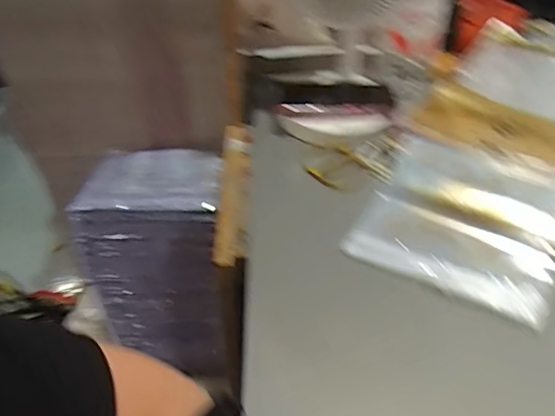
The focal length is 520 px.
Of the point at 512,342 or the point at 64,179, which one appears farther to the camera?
the point at 64,179

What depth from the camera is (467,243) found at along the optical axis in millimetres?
553

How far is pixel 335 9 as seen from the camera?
0.756 metres

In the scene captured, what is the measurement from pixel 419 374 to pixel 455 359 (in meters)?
0.041

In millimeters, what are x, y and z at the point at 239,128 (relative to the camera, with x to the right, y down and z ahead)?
(-57, -119, 778)

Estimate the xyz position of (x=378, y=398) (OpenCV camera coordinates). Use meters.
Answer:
(0.111, 0.209, 0.571)

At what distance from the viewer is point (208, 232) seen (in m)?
0.696

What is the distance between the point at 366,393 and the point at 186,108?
0.483 metres

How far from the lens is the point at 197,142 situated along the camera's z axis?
0.846 metres

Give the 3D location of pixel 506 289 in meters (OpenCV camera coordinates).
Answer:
(0.235, 0.084, 0.535)

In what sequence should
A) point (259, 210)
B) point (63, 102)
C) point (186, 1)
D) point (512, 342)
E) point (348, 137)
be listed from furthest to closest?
point (186, 1), point (63, 102), point (348, 137), point (259, 210), point (512, 342)

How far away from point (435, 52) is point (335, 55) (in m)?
0.165

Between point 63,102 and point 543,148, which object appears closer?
point 543,148

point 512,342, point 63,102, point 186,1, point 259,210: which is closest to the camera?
point 512,342

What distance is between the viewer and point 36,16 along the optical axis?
762 millimetres

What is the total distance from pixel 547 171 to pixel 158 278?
0.543 m

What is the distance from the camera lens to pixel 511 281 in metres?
0.537

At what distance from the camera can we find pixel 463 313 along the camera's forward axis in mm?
542

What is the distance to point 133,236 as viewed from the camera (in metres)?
0.705

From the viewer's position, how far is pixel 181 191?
708mm

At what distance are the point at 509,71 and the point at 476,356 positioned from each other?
0.486 m

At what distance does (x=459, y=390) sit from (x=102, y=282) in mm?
505
